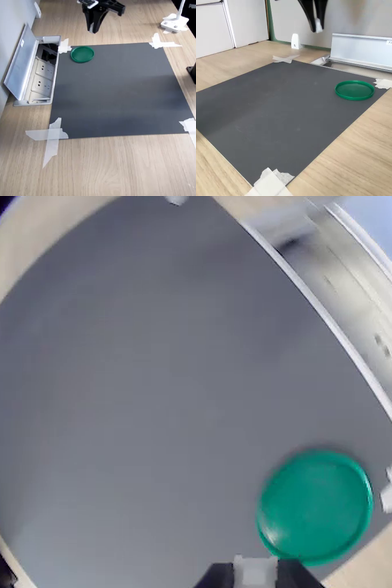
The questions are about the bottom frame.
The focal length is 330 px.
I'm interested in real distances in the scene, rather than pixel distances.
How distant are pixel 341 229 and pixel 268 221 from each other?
0.237 feet

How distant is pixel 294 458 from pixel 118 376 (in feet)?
0.43

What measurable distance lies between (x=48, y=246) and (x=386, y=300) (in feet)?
1.10

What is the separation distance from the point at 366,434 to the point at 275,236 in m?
0.17

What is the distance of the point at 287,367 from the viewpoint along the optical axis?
8.40 inches

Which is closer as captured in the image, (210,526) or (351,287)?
(210,526)

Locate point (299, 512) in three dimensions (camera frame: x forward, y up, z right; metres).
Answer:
(0.201, -0.082, 0.067)

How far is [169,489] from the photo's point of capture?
0.680 ft

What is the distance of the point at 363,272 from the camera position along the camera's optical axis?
23.4cm

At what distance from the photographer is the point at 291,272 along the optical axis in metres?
0.22

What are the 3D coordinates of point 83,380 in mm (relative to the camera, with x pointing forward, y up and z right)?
(217, 8, -85)

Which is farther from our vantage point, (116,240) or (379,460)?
(116,240)

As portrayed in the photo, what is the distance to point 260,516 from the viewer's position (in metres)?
0.20

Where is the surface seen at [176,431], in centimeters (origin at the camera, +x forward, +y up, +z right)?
(21.1, -2.5, -1.3)

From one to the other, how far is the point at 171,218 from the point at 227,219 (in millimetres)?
48

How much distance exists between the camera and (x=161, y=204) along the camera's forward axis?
233 mm

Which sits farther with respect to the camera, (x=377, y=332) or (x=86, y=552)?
(x=377, y=332)

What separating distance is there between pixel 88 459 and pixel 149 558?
0.08 m

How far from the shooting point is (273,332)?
0.710 feet

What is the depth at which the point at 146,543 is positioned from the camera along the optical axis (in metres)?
0.20

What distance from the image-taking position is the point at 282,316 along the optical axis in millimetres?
218
